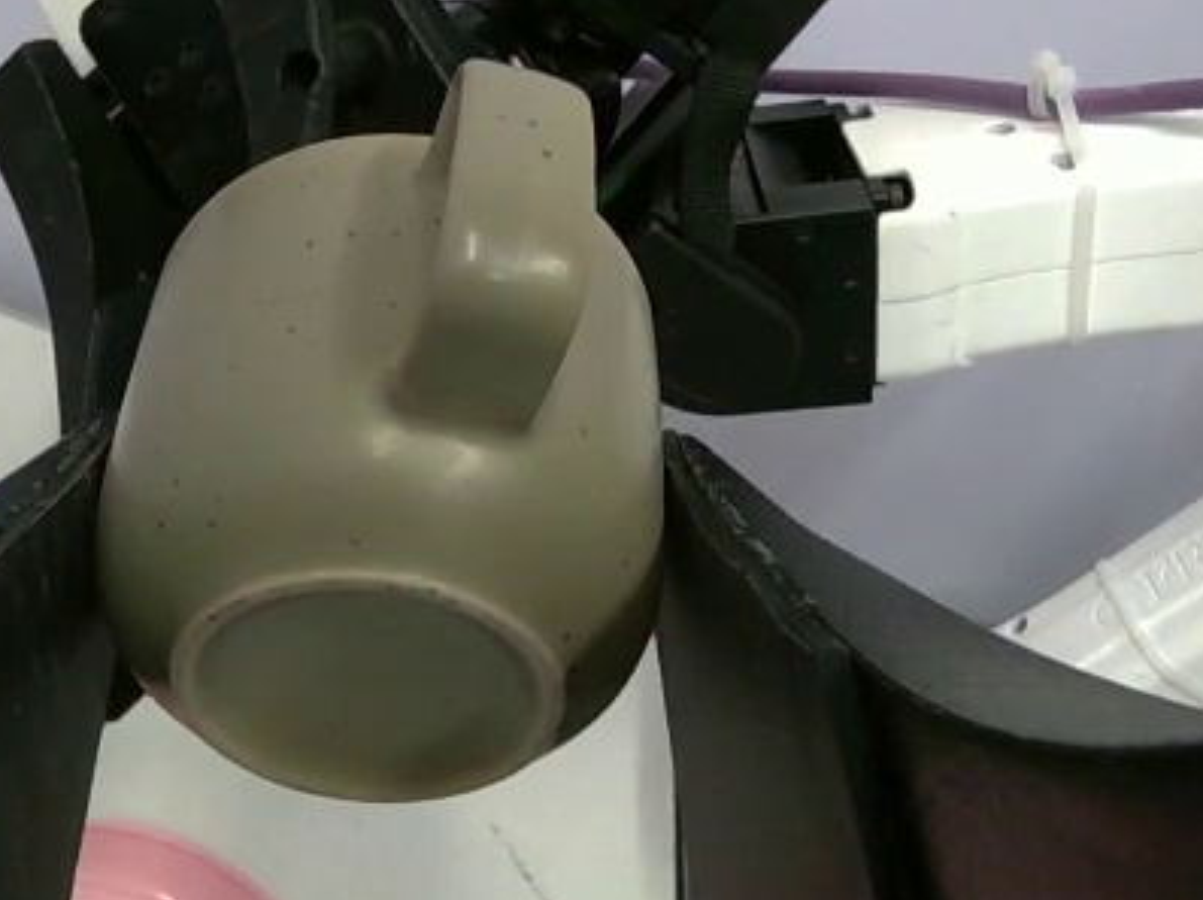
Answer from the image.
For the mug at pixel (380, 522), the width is 0.054 m.
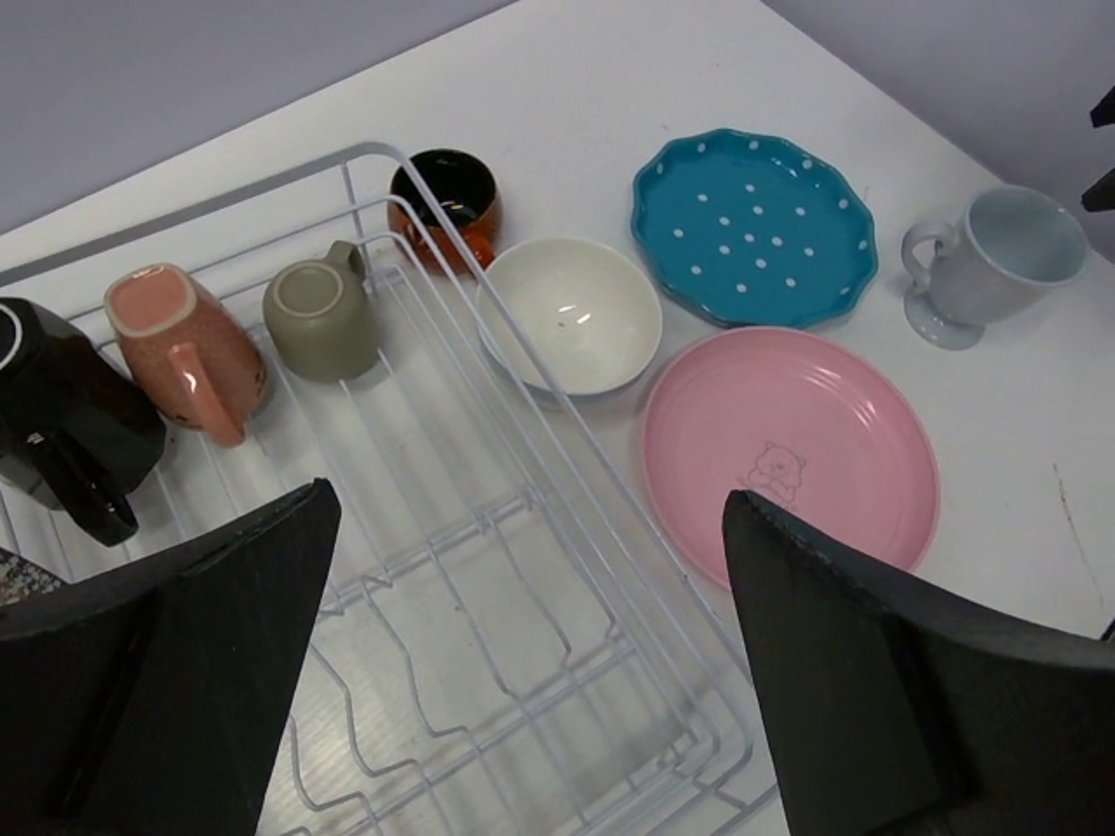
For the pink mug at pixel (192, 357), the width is 0.060 m.
